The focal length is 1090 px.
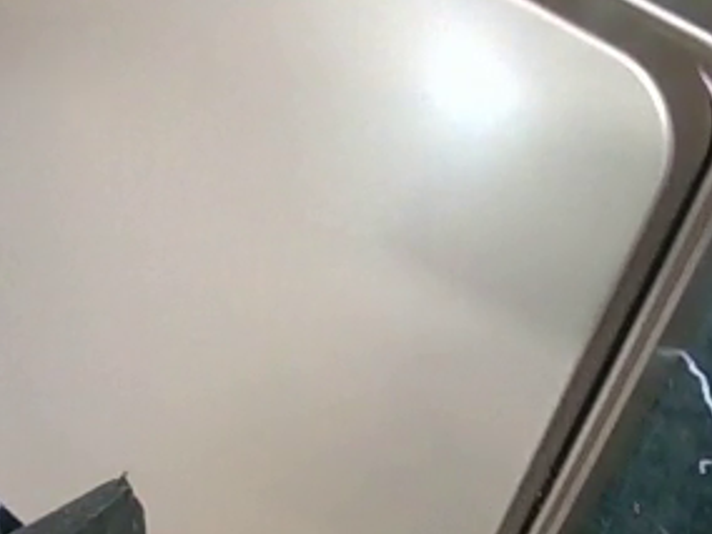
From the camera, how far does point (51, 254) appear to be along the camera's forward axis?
254 millimetres

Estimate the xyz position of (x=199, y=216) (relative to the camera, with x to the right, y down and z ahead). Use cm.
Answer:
(-3.0, -0.9, 22.1)

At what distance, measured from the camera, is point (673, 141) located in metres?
0.158

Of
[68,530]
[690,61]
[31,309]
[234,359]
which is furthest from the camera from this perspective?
[31,309]

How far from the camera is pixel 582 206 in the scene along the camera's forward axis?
0.169m

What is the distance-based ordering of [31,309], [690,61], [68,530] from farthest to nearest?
[31,309], [690,61], [68,530]

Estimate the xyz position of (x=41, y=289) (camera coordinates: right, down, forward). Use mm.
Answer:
(-73, 6, 261)

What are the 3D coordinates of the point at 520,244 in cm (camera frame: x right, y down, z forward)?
(2.7, -0.4, 17.8)

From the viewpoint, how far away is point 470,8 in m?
0.170

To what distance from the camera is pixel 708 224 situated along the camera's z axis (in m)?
0.185

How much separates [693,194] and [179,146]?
100 millimetres

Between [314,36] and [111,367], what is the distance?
103 millimetres

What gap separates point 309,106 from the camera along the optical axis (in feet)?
0.640

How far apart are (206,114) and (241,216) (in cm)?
2.0

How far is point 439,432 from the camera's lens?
0.202m

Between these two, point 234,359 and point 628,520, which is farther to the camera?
point 628,520

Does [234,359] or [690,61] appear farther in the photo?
[234,359]

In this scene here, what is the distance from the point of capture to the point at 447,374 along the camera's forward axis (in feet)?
0.644

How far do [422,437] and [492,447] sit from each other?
16mm

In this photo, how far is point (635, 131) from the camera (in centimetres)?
16.0

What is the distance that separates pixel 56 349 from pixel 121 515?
13.3 cm

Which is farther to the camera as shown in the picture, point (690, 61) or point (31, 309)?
point (31, 309)

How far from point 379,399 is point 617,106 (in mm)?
77
